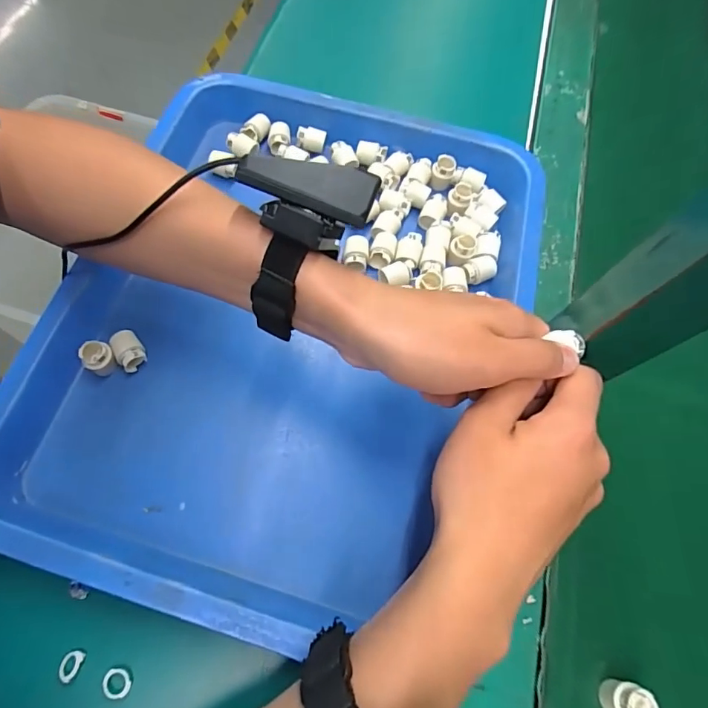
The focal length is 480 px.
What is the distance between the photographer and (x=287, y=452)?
350 millimetres

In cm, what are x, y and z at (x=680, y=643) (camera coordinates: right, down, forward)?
(22.9, 20.6, 38.6)

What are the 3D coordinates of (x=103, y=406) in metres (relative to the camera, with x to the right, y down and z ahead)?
(-0.187, 0.039, 0.341)

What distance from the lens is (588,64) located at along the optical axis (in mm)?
568

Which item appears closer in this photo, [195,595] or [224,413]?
[195,595]

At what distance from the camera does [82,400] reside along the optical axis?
1.108ft

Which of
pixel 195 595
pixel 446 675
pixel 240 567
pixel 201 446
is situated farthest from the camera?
pixel 201 446

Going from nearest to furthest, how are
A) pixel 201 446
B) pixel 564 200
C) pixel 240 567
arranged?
1. pixel 240 567
2. pixel 201 446
3. pixel 564 200

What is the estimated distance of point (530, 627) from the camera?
328 mm

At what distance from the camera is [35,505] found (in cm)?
29.9

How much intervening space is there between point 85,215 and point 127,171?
4.0 centimetres

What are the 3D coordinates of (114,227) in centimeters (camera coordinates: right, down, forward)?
(-14.0, -7.4, 26.5)

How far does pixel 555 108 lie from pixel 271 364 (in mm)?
415

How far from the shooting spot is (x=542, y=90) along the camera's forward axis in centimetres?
54.4

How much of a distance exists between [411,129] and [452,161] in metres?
0.048

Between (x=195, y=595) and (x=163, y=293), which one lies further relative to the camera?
(x=163, y=293)

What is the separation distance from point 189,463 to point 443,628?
19.8cm

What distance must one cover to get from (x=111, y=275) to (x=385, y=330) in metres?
0.232

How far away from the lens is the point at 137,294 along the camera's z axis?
35.5 cm

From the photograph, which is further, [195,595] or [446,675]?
[195,595]

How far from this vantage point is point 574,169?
1.633 ft

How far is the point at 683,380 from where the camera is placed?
41.8 cm

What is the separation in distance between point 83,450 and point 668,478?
44.7cm
